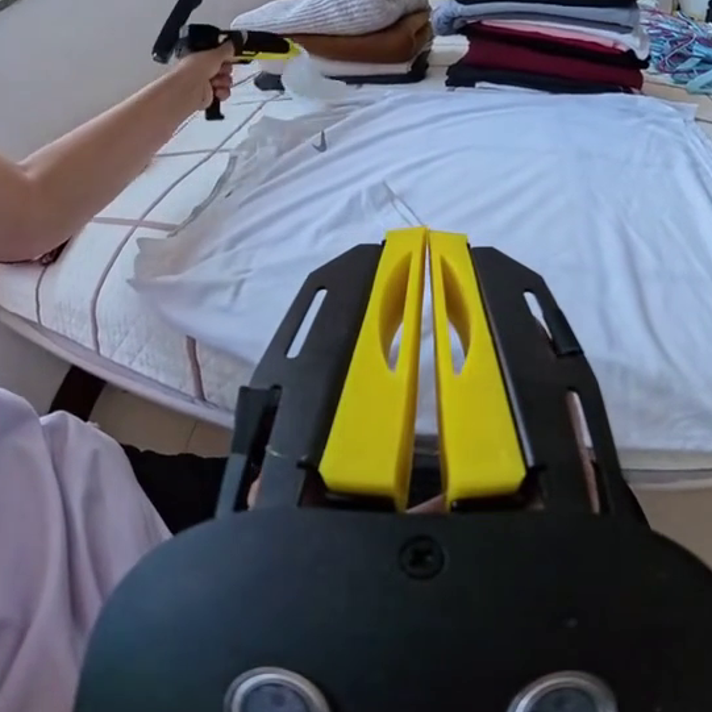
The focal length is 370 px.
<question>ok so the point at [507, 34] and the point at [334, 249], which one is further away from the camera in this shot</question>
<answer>The point at [507, 34].</answer>
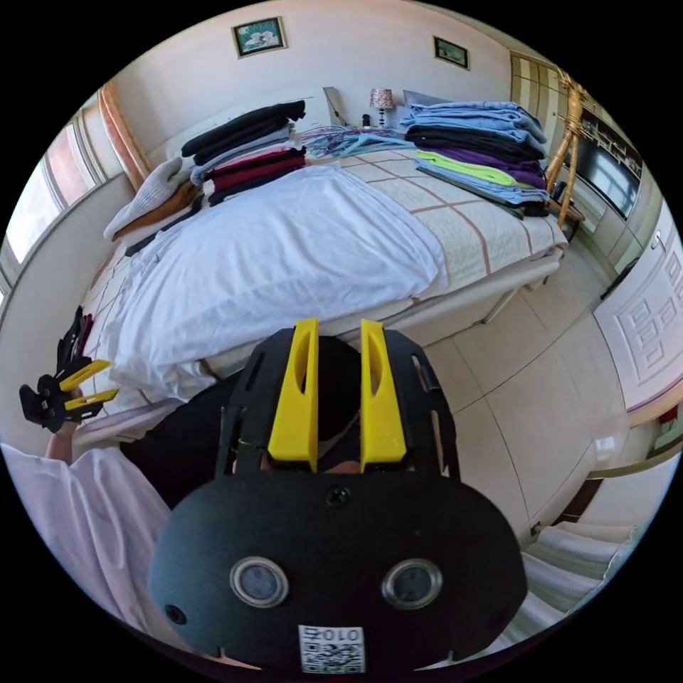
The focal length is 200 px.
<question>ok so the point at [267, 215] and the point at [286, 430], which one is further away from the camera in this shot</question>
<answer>The point at [267, 215].</answer>
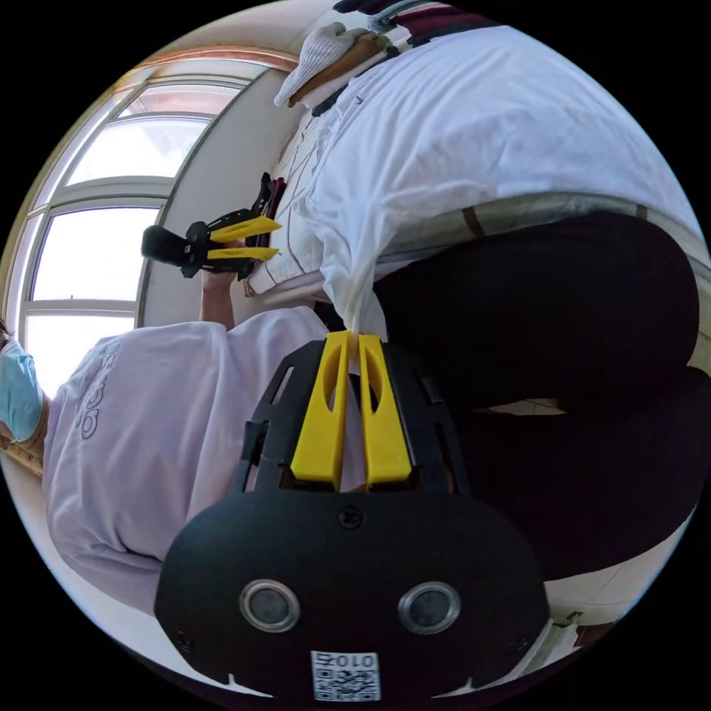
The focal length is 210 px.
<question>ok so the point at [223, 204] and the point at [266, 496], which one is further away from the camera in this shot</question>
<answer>The point at [223, 204].</answer>
